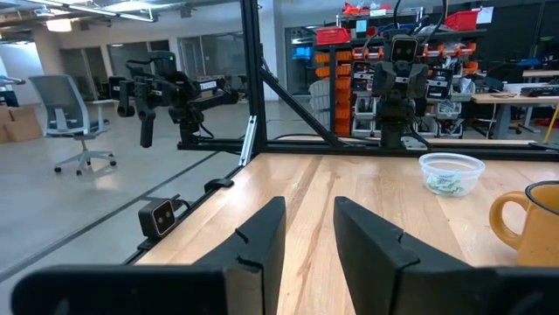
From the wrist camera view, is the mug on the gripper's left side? No.
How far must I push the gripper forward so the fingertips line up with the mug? 14.6 cm from the fingertips.
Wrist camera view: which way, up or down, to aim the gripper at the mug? Shift down, then it points at the mug.
